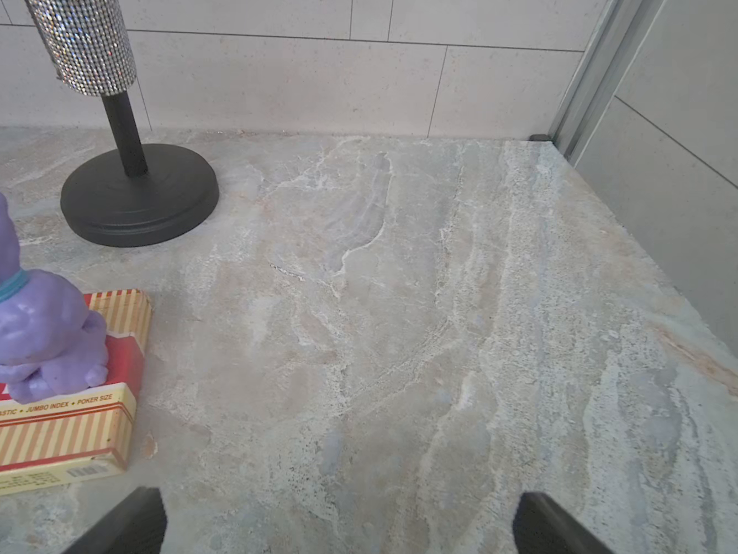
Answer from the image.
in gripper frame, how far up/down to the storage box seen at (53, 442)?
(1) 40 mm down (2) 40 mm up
1

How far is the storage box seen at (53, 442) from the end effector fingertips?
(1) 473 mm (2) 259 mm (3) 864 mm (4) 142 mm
4

